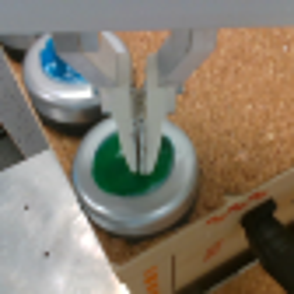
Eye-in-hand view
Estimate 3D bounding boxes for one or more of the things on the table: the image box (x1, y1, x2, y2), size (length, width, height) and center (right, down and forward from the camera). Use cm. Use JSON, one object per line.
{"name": "silver round push light", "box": [74, 119, 200, 238], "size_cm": [6.3, 5.8, 4.0], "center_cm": [-0.5, 2.0, 20.2]}

